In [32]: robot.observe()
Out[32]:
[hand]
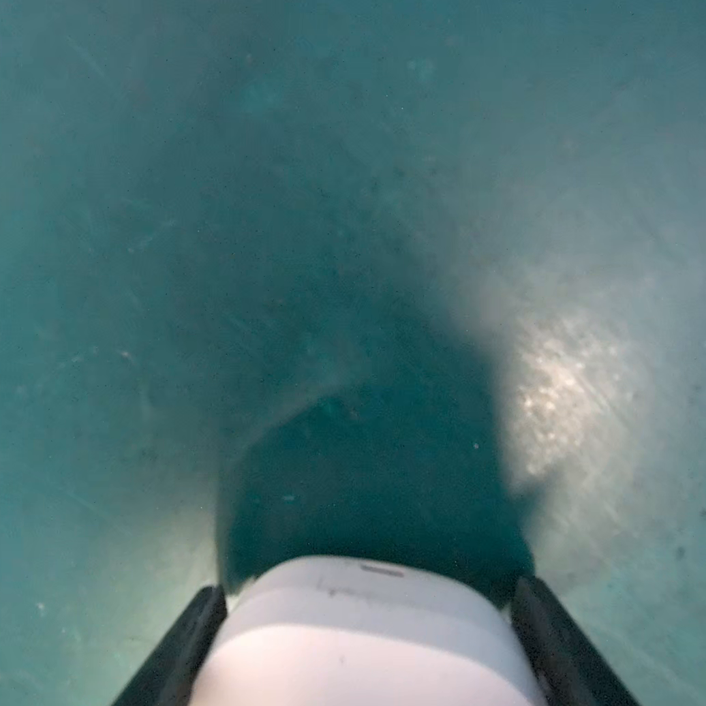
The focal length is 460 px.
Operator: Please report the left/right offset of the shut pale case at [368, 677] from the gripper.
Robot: It's 3 millimetres right.
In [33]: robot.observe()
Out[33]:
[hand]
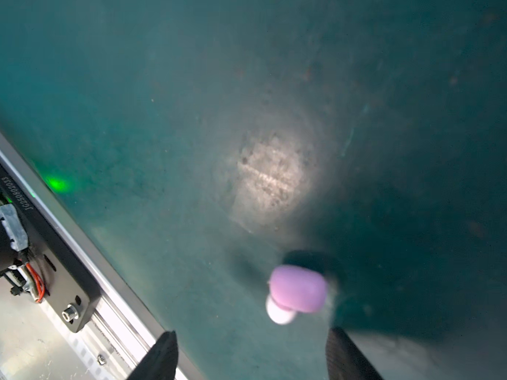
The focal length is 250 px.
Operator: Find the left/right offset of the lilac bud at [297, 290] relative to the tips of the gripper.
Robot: Around 22 millimetres right.
